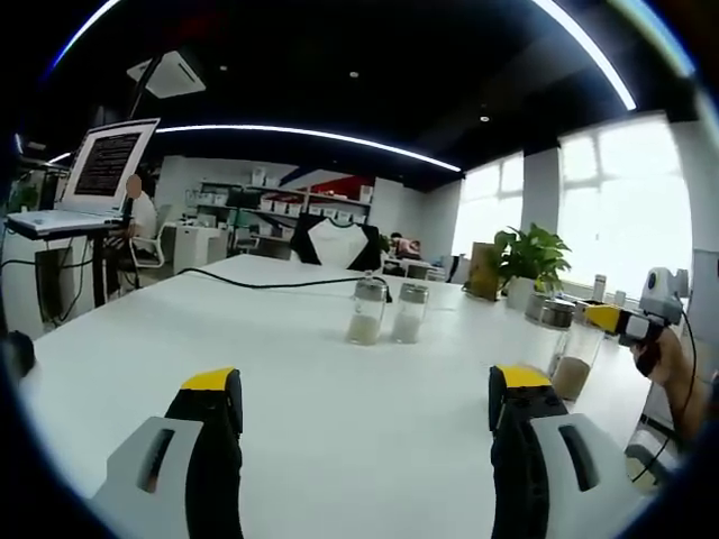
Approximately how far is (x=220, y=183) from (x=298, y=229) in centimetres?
464.1

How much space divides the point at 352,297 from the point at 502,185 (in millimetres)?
3368

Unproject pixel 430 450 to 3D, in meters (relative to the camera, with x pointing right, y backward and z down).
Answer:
(0.049, -0.138, 0.142)

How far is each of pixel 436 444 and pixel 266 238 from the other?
16.002ft

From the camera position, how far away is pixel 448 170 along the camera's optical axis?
425.6 cm

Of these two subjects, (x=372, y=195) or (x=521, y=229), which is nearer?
(x=521, y=229)

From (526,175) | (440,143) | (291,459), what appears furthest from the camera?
(440,143)

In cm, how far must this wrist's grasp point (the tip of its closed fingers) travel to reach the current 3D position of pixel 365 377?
14.0

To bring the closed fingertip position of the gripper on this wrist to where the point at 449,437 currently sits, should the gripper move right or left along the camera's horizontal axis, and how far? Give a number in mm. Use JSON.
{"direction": "right", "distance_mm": 73}

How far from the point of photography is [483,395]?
22.0 cm

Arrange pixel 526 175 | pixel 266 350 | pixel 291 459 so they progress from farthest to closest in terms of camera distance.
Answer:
pixel 526 175 > pixel 266 350 > pixel 291 459

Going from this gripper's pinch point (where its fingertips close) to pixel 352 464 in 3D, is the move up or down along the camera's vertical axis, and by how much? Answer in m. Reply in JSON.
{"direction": "down", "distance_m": 0.083}

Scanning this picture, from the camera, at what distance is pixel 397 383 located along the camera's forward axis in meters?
0.24

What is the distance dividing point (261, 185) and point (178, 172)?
2.41 metres

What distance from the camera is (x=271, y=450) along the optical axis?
0.377ft

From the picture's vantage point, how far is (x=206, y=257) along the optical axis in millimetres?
2852

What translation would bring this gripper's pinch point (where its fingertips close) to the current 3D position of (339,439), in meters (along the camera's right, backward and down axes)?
(-0.018, -0.019, 0.079)

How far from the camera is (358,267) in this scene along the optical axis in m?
1.21

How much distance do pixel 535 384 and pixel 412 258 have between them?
130.44 inches

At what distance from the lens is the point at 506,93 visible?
1.67m

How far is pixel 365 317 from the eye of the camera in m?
0.32

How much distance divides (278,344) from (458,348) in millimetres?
281

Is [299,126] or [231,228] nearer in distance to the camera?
[299,126]

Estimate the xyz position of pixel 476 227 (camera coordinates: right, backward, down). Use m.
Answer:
(1.764, -3.484, -0.641)

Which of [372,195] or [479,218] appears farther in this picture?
[372,195]

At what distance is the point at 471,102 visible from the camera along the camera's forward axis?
206.6 centimetres

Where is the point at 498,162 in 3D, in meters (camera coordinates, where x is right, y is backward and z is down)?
(2.073, -3.063, -1.660)
